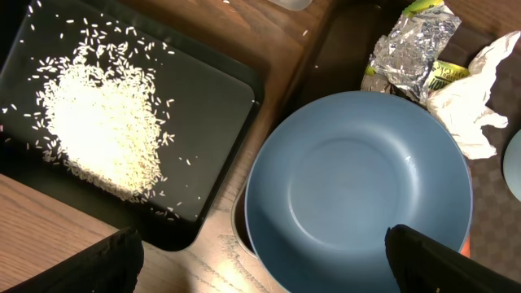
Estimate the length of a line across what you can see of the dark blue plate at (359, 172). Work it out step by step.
Physical size ~ 19.8 cm
Edge pixels: (247, 192), (471, 192)
Size in pixels = 471 - 247 = 224 px
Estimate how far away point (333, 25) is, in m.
0.27
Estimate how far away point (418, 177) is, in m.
0.27
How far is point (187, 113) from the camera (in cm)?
27.3
